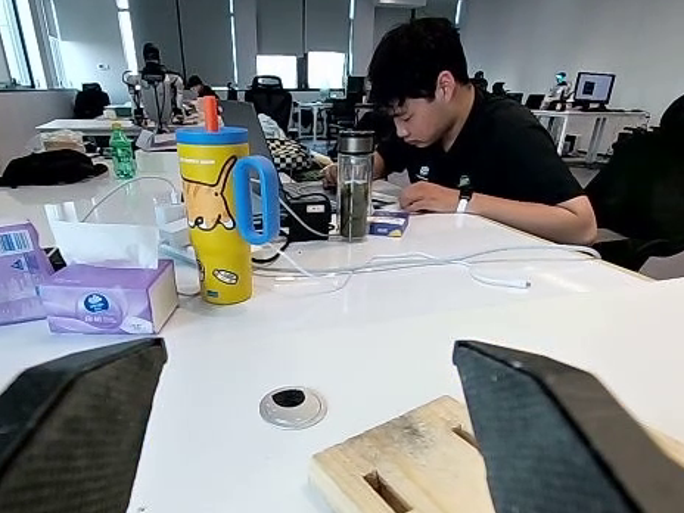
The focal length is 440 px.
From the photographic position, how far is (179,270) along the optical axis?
669 millimetres

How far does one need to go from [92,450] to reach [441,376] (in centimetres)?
39.8

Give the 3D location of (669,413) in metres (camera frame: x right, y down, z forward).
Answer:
(0.280, 0.135, 0.392)

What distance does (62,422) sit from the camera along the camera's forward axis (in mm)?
57

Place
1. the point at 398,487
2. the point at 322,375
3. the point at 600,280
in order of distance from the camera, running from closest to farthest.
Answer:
the point at 398,487, the point at 322,375, the point at 600,280

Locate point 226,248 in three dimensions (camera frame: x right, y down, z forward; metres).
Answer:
(-0.141, -0.010, 0.539)

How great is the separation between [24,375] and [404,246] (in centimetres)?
76.9

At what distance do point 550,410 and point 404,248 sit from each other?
2.450 feet

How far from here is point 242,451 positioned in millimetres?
314

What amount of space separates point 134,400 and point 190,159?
0.465 m

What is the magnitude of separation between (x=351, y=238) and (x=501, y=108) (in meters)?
0.528

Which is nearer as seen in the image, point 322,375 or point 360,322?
point 322,375

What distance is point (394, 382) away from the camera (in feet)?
1.353

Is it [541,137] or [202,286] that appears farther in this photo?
[541,137]

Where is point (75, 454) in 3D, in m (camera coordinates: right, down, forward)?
(-0.039, 0.029, 0.060)

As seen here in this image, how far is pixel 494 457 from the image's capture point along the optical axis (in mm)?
80

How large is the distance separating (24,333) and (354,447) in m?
0.411

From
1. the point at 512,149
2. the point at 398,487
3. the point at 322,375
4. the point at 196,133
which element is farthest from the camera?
the point at 512,149

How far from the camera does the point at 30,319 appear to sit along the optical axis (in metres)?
0.492

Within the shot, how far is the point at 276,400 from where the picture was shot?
37.2cm

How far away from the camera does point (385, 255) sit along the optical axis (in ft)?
2.482

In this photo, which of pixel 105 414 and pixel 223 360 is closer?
pixel 105 414

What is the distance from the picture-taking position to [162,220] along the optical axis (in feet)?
2.304
